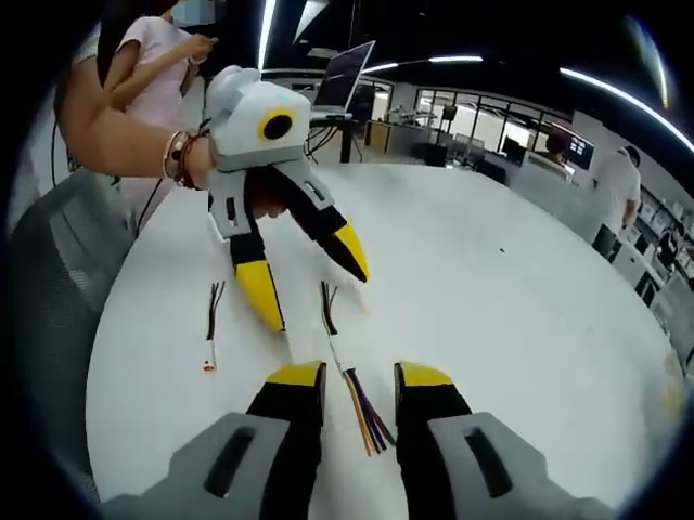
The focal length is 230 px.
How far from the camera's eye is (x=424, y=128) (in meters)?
3.775

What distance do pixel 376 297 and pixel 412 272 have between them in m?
0.065

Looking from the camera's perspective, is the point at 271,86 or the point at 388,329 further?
the point at 388,329

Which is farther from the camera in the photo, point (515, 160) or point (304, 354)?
point (515, 160)

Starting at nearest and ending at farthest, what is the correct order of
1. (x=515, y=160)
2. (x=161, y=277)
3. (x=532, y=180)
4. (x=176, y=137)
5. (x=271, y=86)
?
(x=271, y=86) → (x=176, y=137) → (x=161, y=277) → (x=532, y=180) → (x=515, y=160)

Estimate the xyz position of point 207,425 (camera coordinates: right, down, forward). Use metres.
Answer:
(-0.103, 0.114, 0.105)

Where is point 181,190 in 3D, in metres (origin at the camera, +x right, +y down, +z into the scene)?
(-0.432, -0.184, 0.432)

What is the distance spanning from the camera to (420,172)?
0.686m

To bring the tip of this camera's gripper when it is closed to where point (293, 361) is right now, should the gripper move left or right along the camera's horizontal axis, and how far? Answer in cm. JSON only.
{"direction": "left", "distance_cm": 5.9}

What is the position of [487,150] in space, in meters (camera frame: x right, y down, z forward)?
(2.634, -2.247, 3.578)

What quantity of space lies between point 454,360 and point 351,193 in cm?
37.1

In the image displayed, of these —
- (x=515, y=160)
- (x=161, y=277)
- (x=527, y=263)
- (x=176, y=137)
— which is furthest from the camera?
(x=515, y=160)

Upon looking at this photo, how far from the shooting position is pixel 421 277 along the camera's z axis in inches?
10.21

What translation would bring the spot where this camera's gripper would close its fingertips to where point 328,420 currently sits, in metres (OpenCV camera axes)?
(-0.029, 0.052, 0.001)

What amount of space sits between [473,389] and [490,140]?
5.482 m

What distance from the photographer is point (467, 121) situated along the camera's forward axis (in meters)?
4.062

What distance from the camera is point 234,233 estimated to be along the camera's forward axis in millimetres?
146

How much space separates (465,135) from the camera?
373.9 cm

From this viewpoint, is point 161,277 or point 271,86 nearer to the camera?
point 271,86

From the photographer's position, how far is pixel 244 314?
0.626 feet

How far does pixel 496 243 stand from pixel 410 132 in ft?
14.015

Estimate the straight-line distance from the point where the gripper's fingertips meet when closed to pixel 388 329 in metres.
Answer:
0.073

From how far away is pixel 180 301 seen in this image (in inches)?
7.35

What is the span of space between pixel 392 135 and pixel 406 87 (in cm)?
269.7

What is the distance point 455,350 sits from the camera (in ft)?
0.600

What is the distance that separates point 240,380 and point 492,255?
0.373 m

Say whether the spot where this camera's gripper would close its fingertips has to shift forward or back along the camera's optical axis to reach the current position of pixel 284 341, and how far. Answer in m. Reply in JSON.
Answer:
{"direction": "forward", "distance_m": 0.048}
